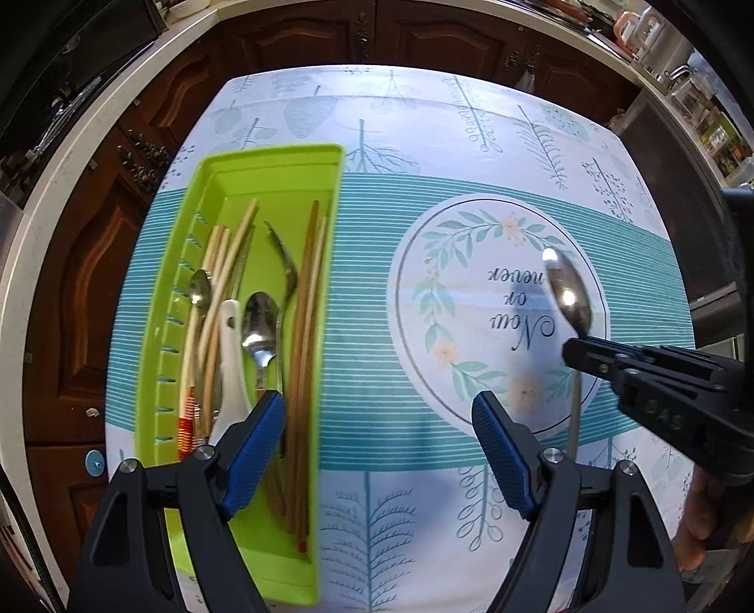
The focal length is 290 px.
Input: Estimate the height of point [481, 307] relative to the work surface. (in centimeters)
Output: about 0.0 centimetres
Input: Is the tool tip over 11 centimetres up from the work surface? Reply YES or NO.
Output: NO
